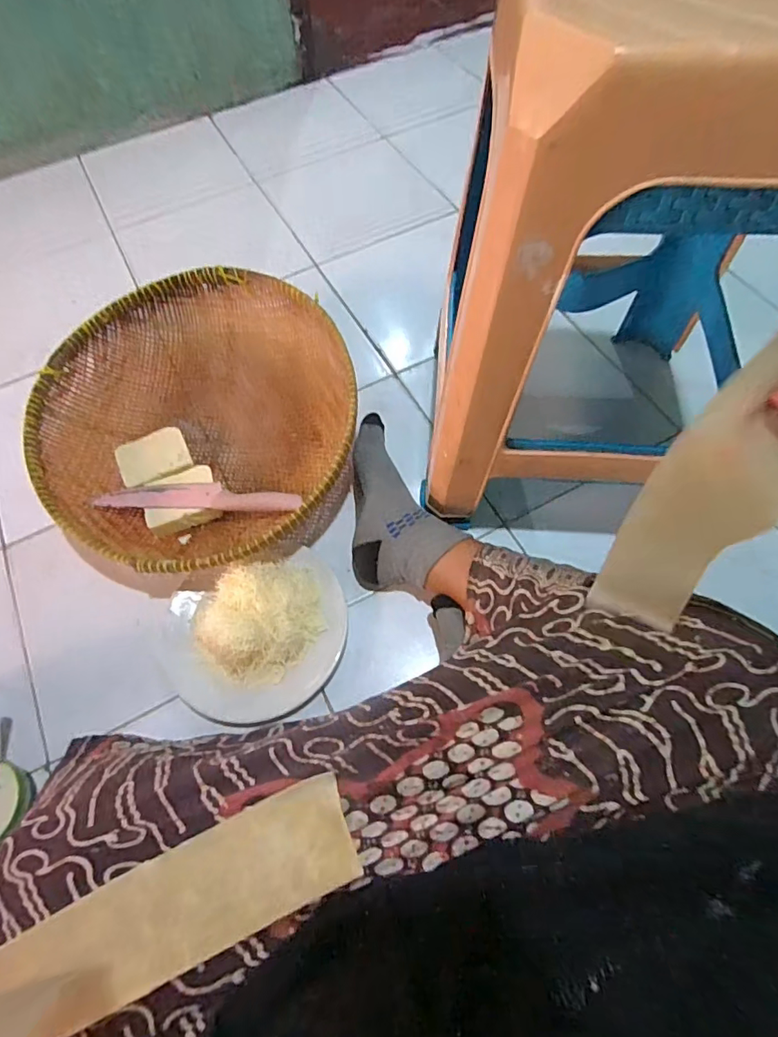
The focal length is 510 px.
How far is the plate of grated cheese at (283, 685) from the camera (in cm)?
61.1
